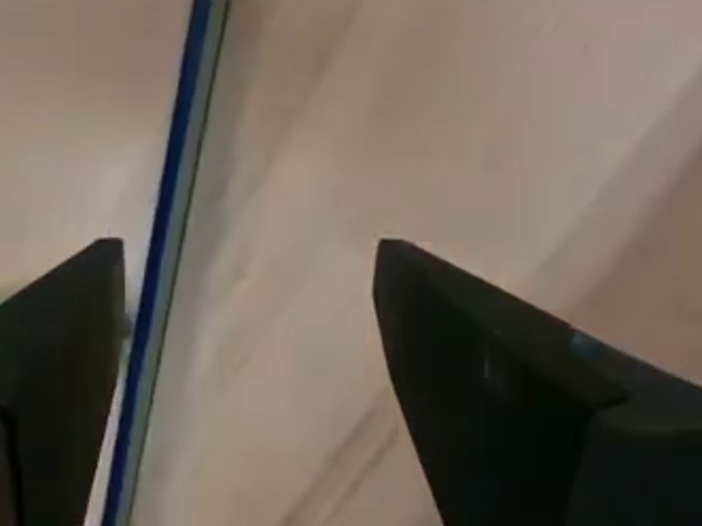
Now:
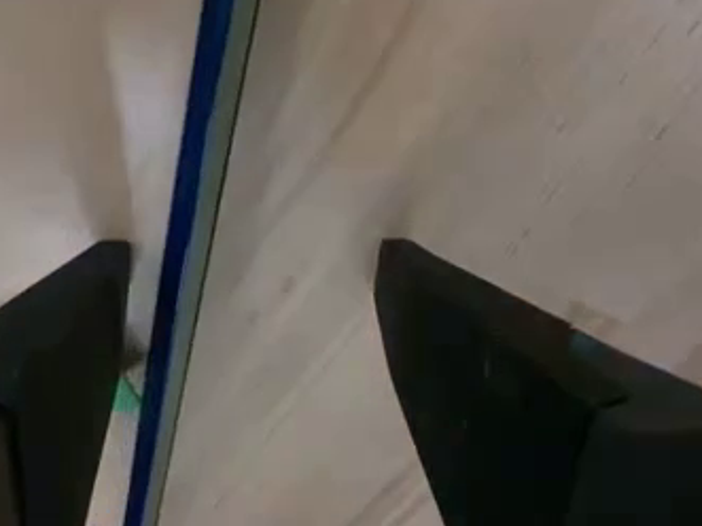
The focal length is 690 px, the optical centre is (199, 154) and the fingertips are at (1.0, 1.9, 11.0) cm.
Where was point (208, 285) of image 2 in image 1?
[181, 271]
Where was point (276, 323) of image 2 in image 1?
[243, 288]
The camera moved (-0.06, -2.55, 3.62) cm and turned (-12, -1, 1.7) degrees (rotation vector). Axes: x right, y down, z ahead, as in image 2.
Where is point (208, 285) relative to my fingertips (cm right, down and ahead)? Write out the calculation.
Match in image 1: (181, 271)
Lens distortion: small
Corrected for the turn = (181, 271) rotated by (12, 1, -1.7) degrees = (195, 126)
Parallax in y = 126 - 285 = -159 px
Pixels from centre = 126 - 154 = -28 px
Depth = (focal length * move down - pixels from centre * move ahead) / parallax = (690 * (-2.55) - (-28) * 3.62) / (-159) = (-1759.5 - (-101.36)) / (-159) = -1658.14 / (-159) = 10.4 cm
Right of the camera = (x - centre x) * depth / focal length = (208 - 199) * 10.4 / 690 = 0.1 cm
Down from the camera = (y - centre y) * depth / focal length = (285 - 154) * 10.4 / 690 = 2.0 cm
Offset = (right, down, depth) - fingertips = (0.1, 2.0, 10.4) - (1.0, 1.9, 11.0) = (-0.9, 0.1, -0.6) cm
Between the fingers? yes
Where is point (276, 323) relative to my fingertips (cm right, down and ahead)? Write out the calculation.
Match in image 1: (243, 288)
Lens distortion: small
Corrected for the turn = (243, 288) rotated by (12, 1, -1.7) degrees = (256, 140)
Parallax in y = 140 - 323 = -183 px
Pixels from centre = 140 - 154 = -14 px
Depth = (focal length * move down - pixels from centre * move ahead) / parallax = (690 * (-2.55) - (-14) * 3.62) / (-183) = (-1759.5 - (-50.68)) / (-183) = -1708.82 / (-183) = 9.3 cm
Right of the camera = (x - centre x) * depth / focal length = (276 - 199) * 9.3 / 690 = 1.0 cm
Down from the camera = (y - centre y) * depth / focal length = (323 - 154) * 9.3 / 690 = 2.3 cm
Offset = (right, down, depth) - fingertips = (1.0, 2.3, 9.3) - (1.0, 1.9, 11.0) = (0.0, 0.4, -1.7) cm
Between the fingers? yes
